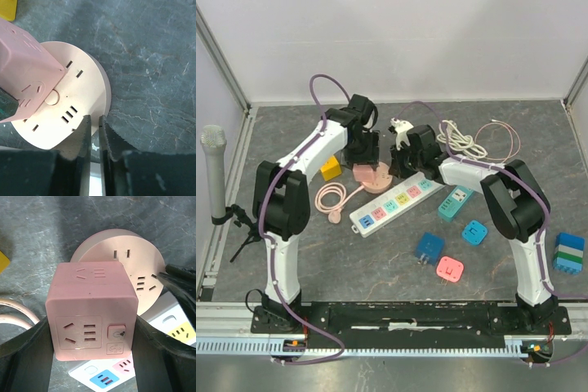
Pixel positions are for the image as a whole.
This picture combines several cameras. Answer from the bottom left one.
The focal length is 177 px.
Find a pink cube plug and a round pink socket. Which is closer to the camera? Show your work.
Pink cube plug: pixel (91, 314), depth ≈ 11.5 cm
Round pink socket: pixel (142, 258), depth ≈ 16.4 cm
Compare the depths: 11.5 < 16.4
Closer: pink cube plug
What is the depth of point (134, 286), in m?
0.180
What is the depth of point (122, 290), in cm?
11.5
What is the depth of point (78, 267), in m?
0.145
